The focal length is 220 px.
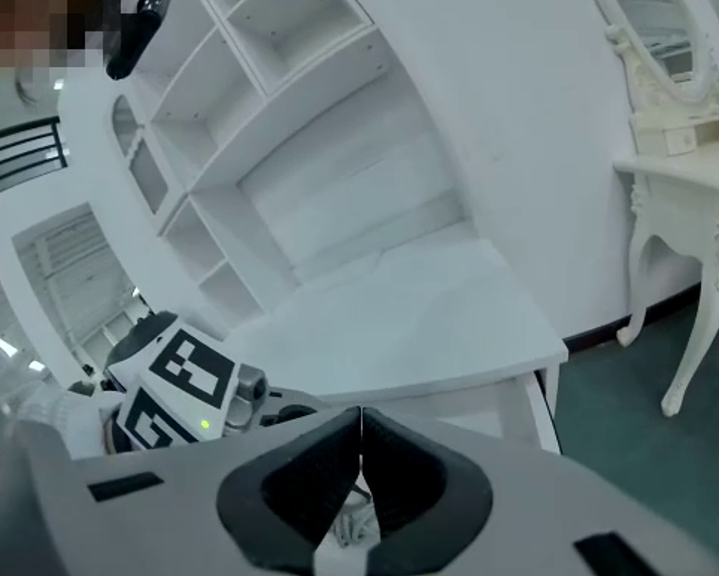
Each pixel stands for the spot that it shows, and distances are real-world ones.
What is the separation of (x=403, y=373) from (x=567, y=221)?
788mm

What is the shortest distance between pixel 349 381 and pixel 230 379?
0.176 meters

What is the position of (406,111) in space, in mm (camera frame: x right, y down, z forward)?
(138, -533, 577)

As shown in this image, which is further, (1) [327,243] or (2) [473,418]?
(1) [327,243]

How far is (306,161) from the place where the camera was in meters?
0.724

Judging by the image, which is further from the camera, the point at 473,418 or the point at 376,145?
the point at 376,145

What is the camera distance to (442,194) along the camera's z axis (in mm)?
664

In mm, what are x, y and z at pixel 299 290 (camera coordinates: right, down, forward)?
(-244, 8, 894)

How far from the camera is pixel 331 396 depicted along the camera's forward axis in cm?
28.5

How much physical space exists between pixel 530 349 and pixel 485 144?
0.647 m

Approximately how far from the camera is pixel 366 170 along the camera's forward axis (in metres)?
0.694

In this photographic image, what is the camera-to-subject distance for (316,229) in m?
0.833

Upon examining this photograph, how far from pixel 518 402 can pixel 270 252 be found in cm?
89.7

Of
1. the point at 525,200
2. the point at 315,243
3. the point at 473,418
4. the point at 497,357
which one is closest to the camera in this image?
the point at 497,357

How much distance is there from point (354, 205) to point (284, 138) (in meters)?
0.338

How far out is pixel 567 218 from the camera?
1.876ft

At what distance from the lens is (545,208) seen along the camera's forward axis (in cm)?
58.5

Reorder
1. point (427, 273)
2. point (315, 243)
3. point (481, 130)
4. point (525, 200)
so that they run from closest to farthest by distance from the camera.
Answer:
point (427, 273) < point (481, 130) < point (525, 200) < point (315, 243)

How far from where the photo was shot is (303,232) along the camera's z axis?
0.854 m

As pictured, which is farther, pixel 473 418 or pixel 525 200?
pixel 525 200

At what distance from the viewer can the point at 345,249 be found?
84.2cm

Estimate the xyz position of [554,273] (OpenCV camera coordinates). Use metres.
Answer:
(0.709, -0.061, 0.668)

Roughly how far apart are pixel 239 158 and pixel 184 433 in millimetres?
788
